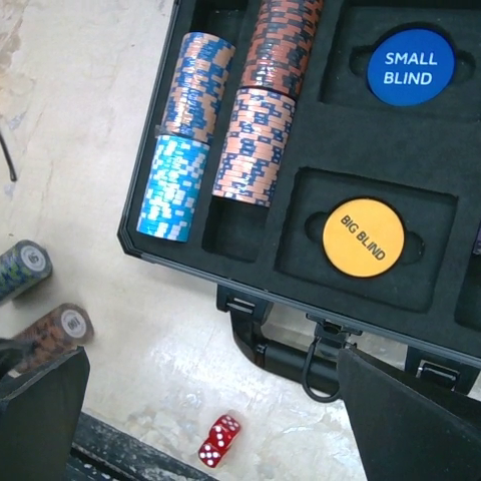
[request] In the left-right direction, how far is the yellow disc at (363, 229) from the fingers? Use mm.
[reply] Roughly 92 millimeters right.
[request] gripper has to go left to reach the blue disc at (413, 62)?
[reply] nope
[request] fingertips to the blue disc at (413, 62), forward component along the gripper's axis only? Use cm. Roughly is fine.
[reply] Roughly 18 centimeters ahead of the tips.
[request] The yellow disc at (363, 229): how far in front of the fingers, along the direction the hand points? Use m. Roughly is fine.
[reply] Roughly 0.12 meters.
